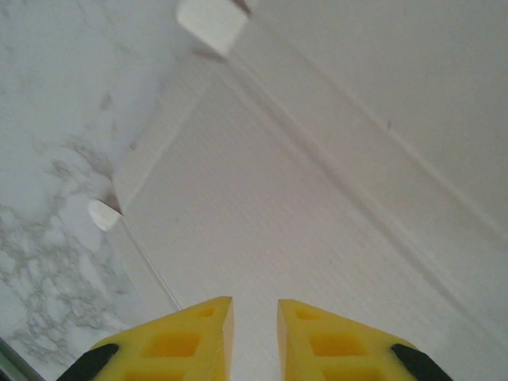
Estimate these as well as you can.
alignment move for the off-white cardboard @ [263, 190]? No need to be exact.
4 mm right / 4 mm up.

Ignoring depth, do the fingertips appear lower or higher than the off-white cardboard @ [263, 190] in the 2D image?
Lower.

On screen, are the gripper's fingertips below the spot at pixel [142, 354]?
No.

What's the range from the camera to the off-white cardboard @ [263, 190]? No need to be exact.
Approx. 165 mm.

